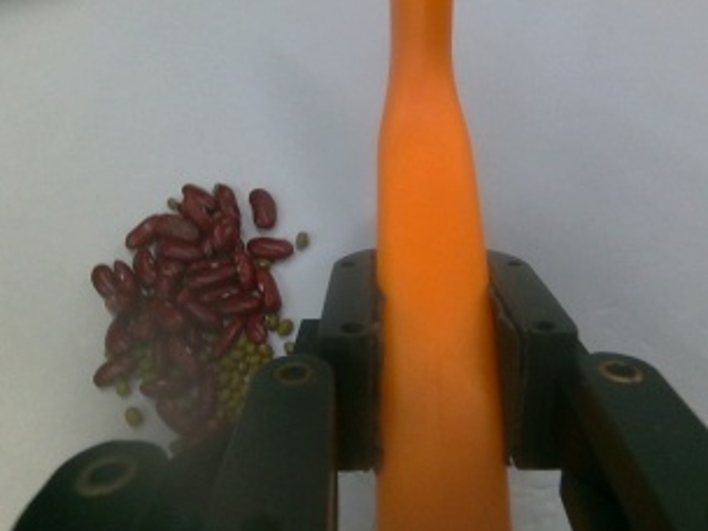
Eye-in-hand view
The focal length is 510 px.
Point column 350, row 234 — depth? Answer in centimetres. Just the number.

17.9

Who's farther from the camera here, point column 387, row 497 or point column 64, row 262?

point column 64, row 262

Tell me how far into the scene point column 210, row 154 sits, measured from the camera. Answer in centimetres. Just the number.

19.9

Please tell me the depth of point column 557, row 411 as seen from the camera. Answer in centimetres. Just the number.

7.4

